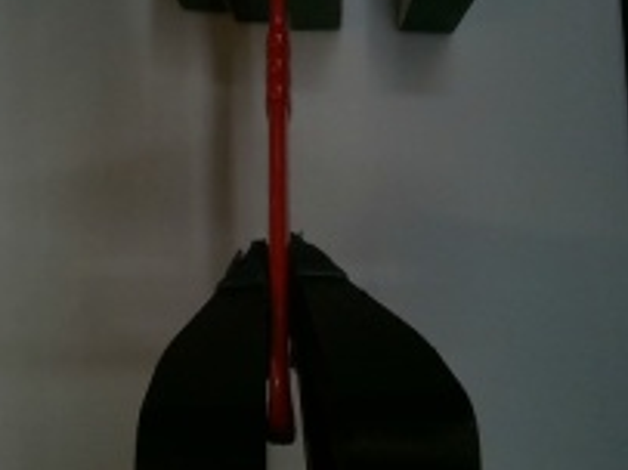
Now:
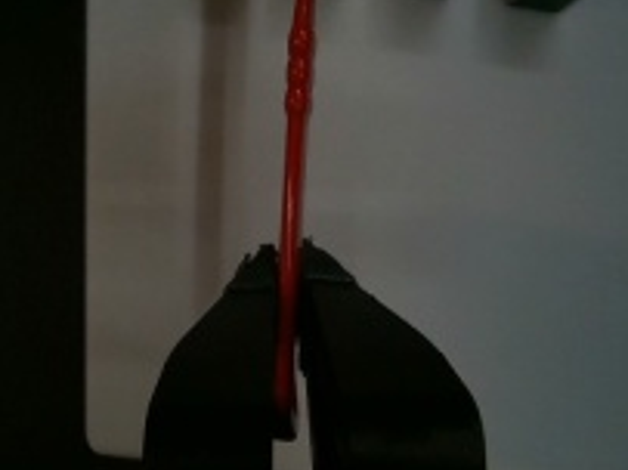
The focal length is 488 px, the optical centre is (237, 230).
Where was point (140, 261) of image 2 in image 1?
[40, 344]
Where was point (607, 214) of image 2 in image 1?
[521, 235]
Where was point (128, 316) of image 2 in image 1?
[31, 406]
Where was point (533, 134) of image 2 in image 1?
[437, 160]
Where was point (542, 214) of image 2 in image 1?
[455, 243]
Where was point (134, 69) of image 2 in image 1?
[24, 142]
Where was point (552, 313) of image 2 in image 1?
[474, 348]
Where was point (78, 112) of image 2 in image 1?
out of view
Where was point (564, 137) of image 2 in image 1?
[469, 159]
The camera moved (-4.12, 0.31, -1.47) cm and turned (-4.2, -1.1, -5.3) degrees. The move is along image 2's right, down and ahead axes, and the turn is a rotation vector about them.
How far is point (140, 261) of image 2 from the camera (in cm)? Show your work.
Same point in image 1: (40, 344)
Lens distortion: small, but non-square pixels can throw off triangulation
Depth ≈ 24.4 cm
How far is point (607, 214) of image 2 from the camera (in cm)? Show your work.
Same point in image 1: (521, 235)
Lens distortion: small
With the camera's turn undone = (521, 235) rotated by (4.2, 1.1, 5.3) degrees = (534, 226)
Parallax in x = 534 - 607 = -73 px
Pixels from centre = 534 - 237 = 297 px
Depth = (focal length * move right - pixels from centre * move ahead) / parallax = (488 * (-4.12) - 297 * (-1.47)) / (-73) = (-2010.56 - (-436.59)) / (-73) = -1573.97 / (-73) = 21.6 cm
